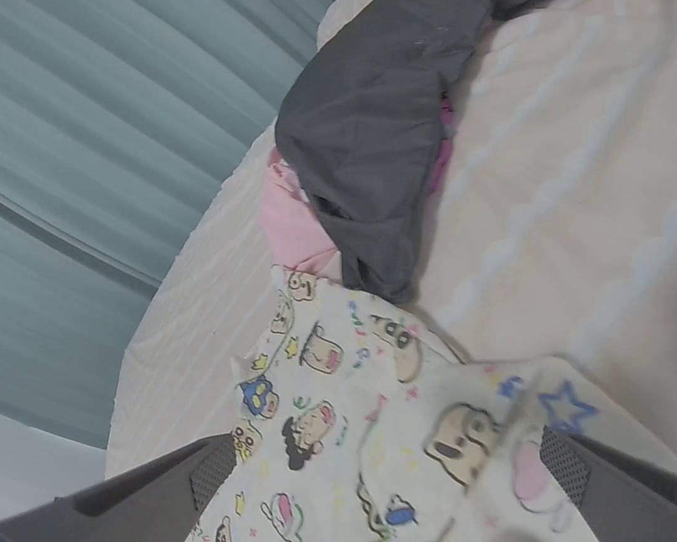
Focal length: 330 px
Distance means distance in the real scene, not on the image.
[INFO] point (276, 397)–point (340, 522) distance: 13.4 cm
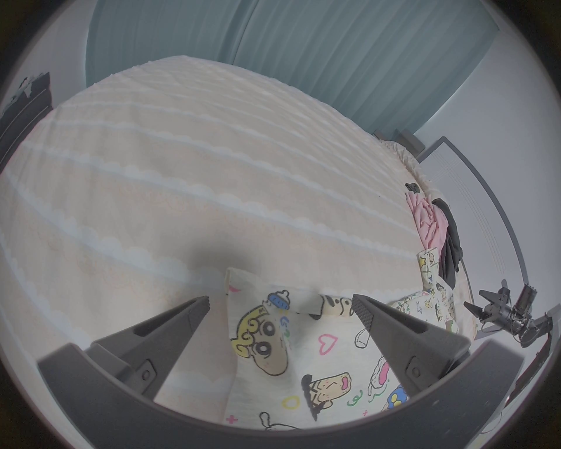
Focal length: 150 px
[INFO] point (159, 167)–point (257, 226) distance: 12.6 cm
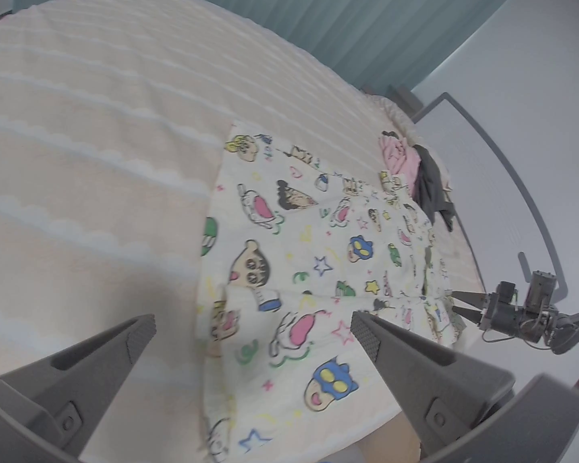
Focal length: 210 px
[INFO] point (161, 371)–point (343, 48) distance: 175.7 cm
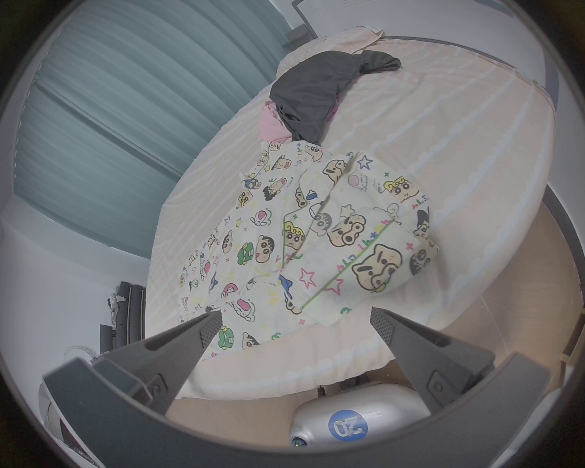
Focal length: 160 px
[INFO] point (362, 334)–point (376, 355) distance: 3.3 cm
